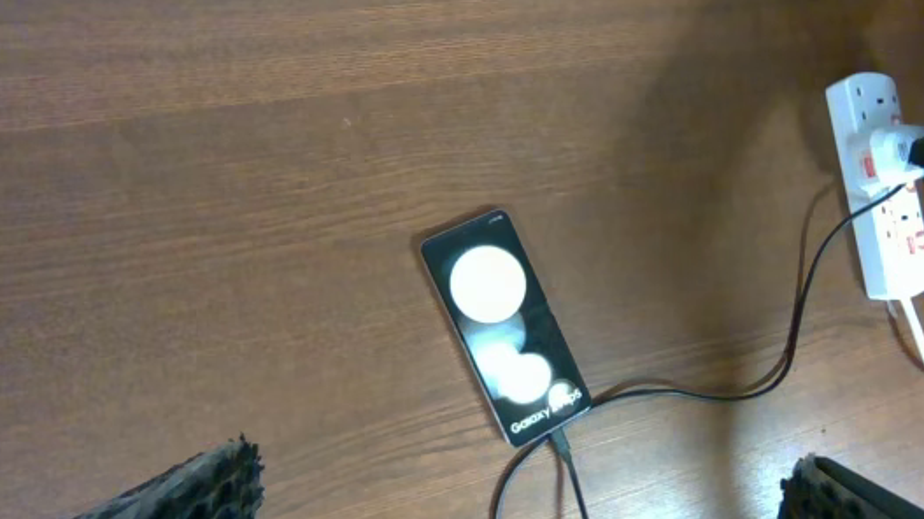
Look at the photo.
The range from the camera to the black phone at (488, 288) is 16in.
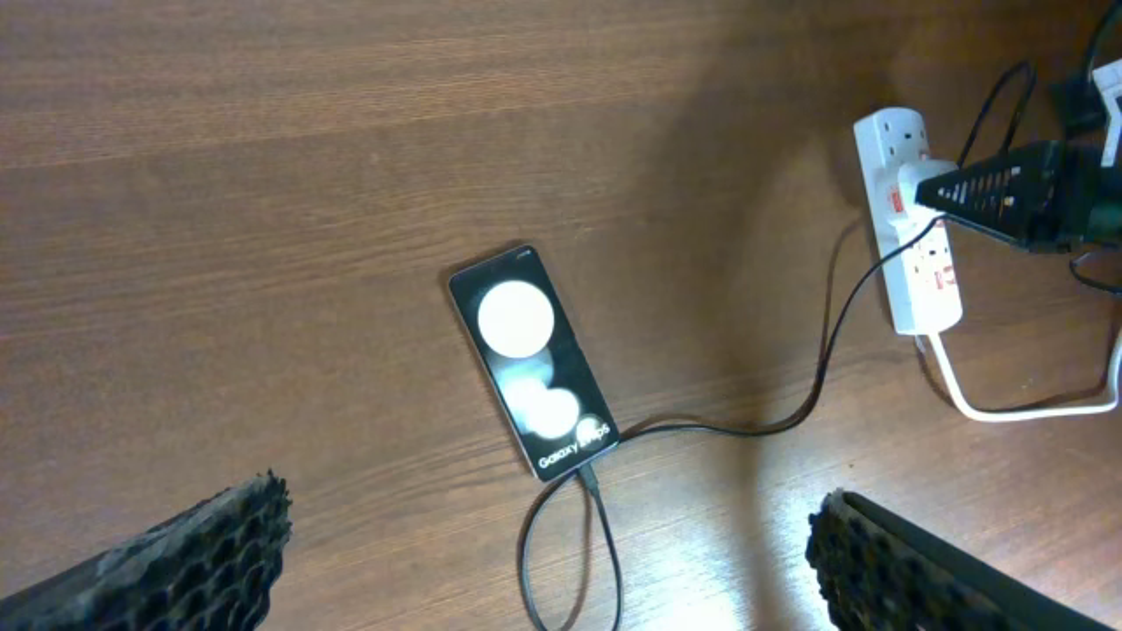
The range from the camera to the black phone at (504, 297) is 16in.
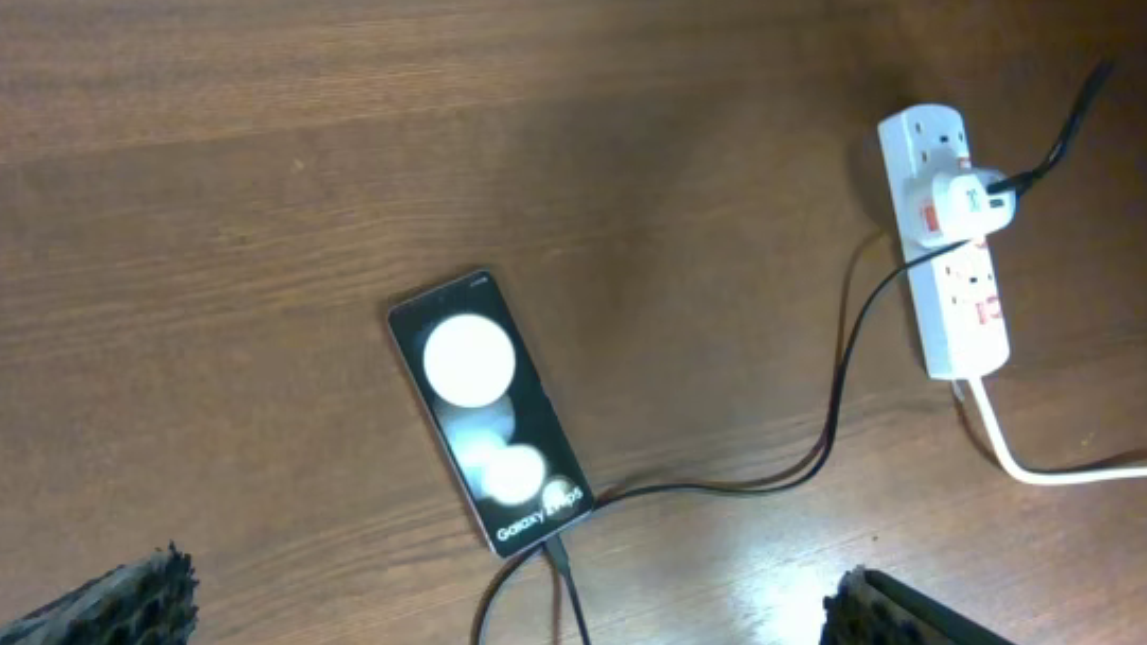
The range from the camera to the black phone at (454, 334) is 16in.
